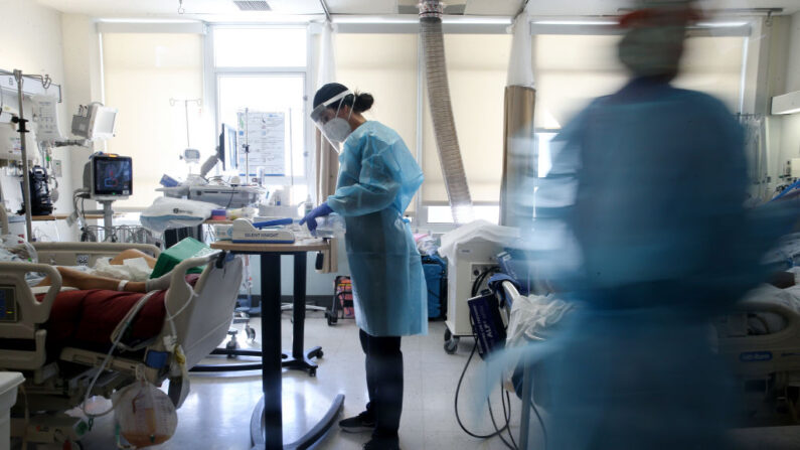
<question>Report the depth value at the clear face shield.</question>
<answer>~2.76 m</answer>
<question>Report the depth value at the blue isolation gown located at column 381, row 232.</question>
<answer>~2.56 m</answer>
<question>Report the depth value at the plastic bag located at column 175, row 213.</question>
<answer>~3.64 m</answer>
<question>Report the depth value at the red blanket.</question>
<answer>~2.21 m</answer>
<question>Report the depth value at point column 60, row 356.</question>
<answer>~2.26 m</answer>
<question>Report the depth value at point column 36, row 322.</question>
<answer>~2.19 m</answer>
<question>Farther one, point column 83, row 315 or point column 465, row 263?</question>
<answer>point column 465, row 263</answer>
